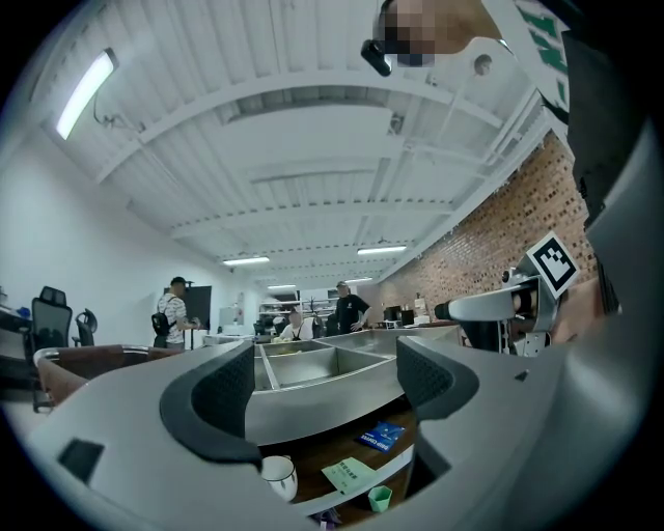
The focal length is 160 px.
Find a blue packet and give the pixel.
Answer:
(382, 435)

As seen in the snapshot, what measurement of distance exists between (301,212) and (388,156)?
5.257 feet

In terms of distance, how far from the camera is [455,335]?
37.6cm

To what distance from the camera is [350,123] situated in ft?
3.482

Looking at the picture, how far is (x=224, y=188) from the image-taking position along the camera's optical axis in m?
1.885

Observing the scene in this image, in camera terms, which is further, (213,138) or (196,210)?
(196,210)

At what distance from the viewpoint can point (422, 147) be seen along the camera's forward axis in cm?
130.6

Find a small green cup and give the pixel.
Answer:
(380, 499)

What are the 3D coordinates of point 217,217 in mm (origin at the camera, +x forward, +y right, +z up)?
(2453, -2111, 865)

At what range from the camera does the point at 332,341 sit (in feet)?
2.203

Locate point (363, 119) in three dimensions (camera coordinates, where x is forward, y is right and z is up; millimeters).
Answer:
(1028, 270, 1220)

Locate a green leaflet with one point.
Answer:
(351, 475)

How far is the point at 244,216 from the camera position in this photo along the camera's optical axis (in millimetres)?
2478

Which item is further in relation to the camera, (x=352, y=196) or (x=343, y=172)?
(x=352, y=196)

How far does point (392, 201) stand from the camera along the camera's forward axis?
2.642 meters

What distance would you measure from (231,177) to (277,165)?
0.865 m

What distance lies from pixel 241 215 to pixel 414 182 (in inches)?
116.85

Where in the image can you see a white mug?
(278, 477)

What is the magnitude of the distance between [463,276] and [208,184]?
186.01 inches

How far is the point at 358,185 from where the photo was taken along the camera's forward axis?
2.193 metres

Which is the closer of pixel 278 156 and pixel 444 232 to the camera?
pixel 278 156
